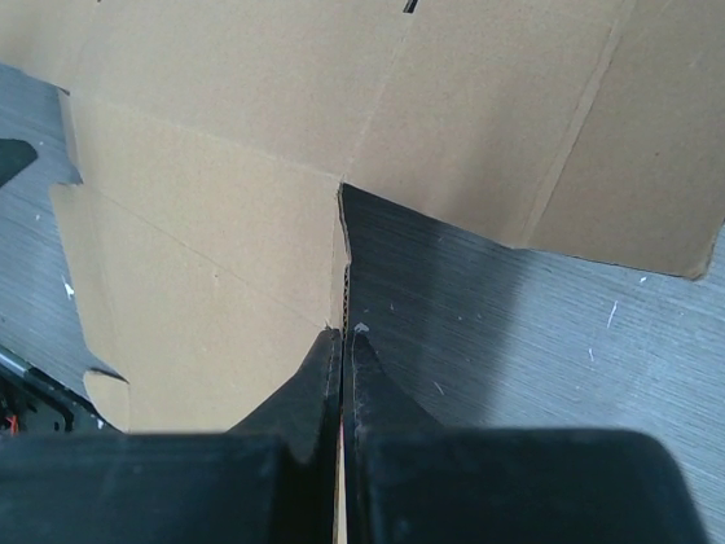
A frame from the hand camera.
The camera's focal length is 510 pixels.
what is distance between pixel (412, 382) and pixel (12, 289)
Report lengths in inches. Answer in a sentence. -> The 3D distance between pixel (412, 382) and pixel (12, 289) comes to 15.5 inches.
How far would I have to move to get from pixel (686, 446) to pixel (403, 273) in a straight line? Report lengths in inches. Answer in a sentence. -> Measured point to point, pixel (686, 446) and pixel (403, 273) are 7.4 inches apart.
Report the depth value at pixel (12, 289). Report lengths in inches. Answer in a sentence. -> In this image, the depth of pixel (12, 289) is roughly 18.6 inches.
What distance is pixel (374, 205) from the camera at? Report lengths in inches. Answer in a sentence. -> Pixel (374, 205) has a depth from the camera of 12.8 inches.
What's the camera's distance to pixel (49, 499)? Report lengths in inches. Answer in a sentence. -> The camera is separated from pixel (49, 499) by 1.2 inches.
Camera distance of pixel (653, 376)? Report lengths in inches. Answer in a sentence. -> The estimated depth of pixel (653, 376) from the camera is 11.3 inches.
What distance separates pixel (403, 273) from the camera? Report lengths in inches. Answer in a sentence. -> Along the camera's viewing axis, pixel (403, 273) is 12.9 inches out.
